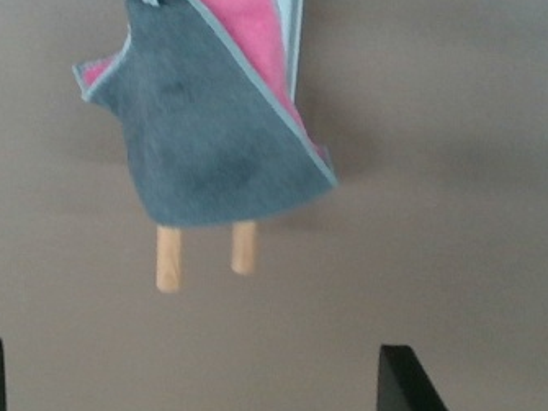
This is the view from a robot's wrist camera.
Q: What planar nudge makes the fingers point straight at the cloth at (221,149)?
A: 0.4 centimeters right and 4.0 centimeters up
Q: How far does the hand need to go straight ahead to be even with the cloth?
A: Approx. 17.7 centimeters
